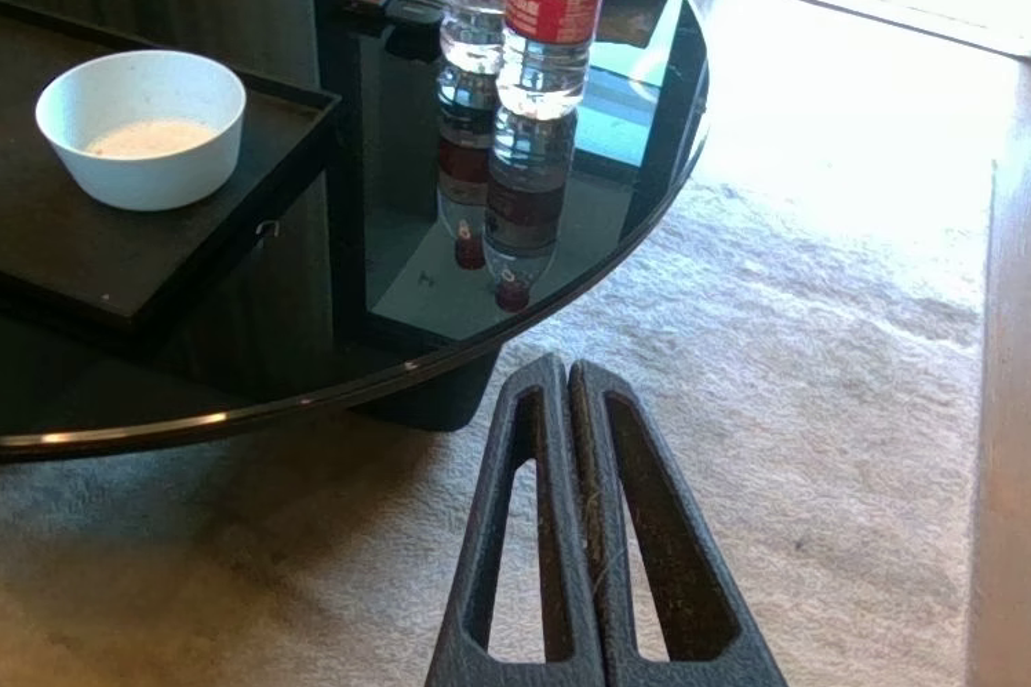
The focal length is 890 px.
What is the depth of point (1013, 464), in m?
1.065
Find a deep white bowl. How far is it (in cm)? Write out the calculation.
Pixel: (155, 84)
Opposite edges: (40, 130), (240, 130)
Apparent size = 240 − 40 = 200 px
Actual size ≈ 11.9 cm
Depth = focal length × actual size ÷ apparent size = 890 × 11.9 ÷ 200 = 53.0 cm
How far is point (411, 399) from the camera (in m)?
0.967
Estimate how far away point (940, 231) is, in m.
1.352
